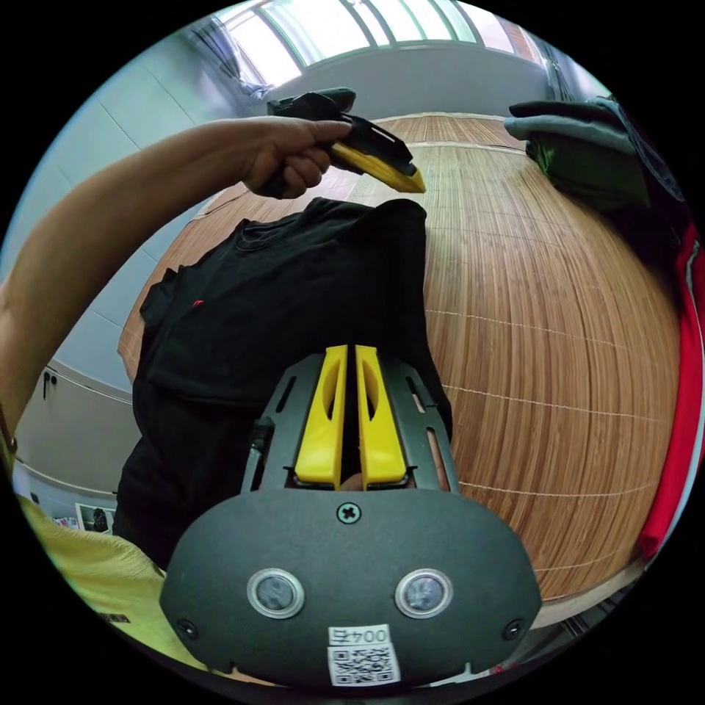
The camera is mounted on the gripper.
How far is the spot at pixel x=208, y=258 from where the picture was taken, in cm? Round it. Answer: The spot at pixel x=208, y=258 has a depth from the camera of 66cm.
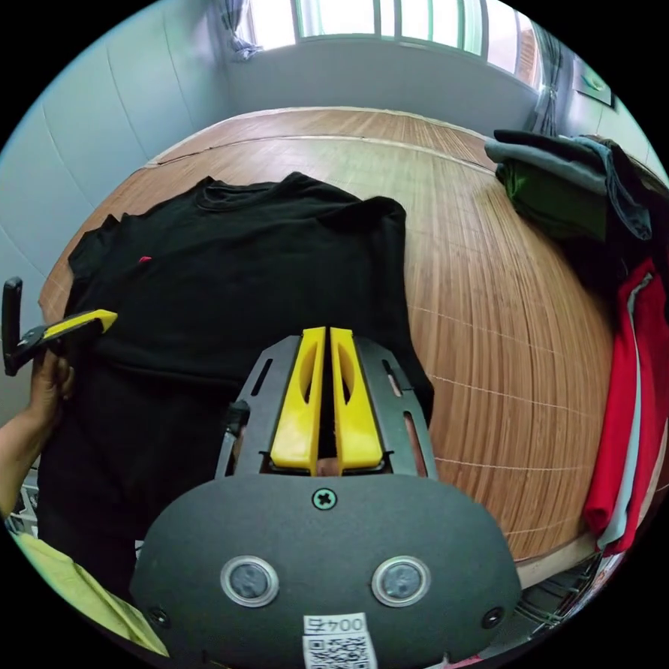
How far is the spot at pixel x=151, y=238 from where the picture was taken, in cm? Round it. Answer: The spot at pixel x=151, y=238 has a depth from the camera of 44cm.
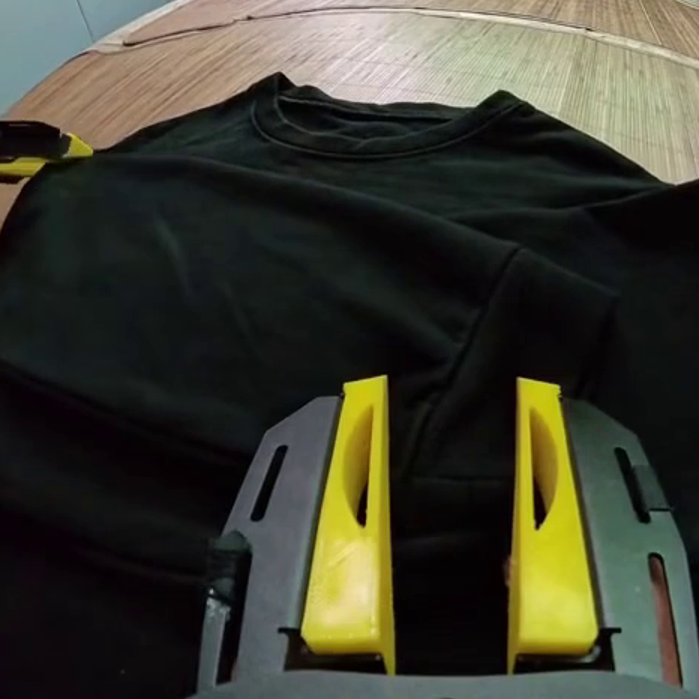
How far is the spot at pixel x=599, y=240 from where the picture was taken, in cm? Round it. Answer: The spot at pixel x=599, y=240 has a depth from the camera of 34cm.
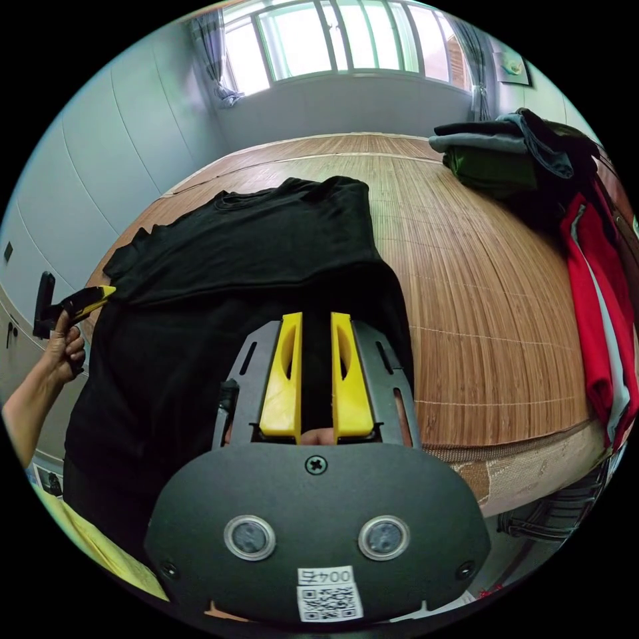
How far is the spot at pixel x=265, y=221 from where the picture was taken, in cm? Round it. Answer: The spot at pixel x=265, y=221 has a depth from the camera of 46cm.
